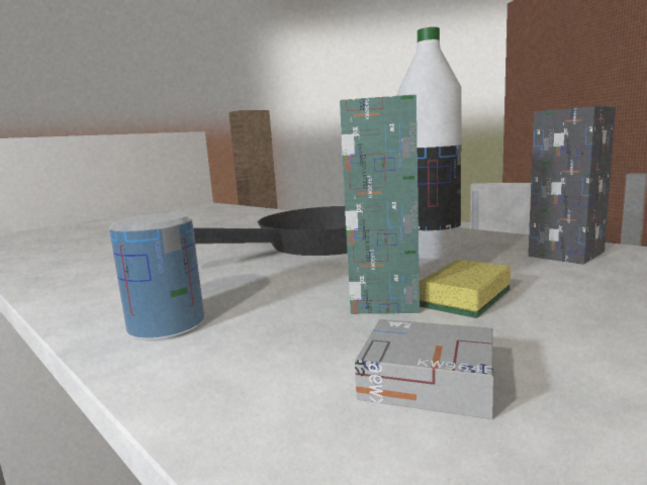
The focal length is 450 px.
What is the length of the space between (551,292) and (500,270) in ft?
0.199

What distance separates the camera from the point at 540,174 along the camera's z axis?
582mm

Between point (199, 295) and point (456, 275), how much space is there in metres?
0.261

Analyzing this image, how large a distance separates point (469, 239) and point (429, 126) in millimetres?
224

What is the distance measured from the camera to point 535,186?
59.0 centimetres

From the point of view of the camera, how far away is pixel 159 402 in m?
0.314

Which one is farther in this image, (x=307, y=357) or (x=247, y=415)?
(x=307, y=357)

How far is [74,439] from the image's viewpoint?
1261mm

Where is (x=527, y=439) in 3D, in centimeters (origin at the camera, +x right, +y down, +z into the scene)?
(11.5, 11.1, 25.4)

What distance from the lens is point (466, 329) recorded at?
0.330m

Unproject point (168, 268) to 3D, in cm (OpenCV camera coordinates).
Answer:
(-14.0, 2.3, 40.4)

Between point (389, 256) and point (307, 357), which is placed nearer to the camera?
point (307, 357)

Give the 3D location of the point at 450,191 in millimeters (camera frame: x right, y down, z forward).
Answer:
(176, -71, 621)

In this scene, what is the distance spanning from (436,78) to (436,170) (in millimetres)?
119

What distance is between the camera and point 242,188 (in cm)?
225.3

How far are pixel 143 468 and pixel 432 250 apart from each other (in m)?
0.467

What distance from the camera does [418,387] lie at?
11.18 inches

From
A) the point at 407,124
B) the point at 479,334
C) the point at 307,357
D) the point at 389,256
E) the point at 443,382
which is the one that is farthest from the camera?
the point at 389,256

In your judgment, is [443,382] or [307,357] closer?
[443,382]

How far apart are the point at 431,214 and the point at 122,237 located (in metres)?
0.401

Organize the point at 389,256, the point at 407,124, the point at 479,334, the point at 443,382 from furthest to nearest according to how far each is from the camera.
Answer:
the point at 389,256 → the point at 407,124 → the point at 479,334 → the point at 443,382

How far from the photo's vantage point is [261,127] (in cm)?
222.1

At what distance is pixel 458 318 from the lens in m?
0.424
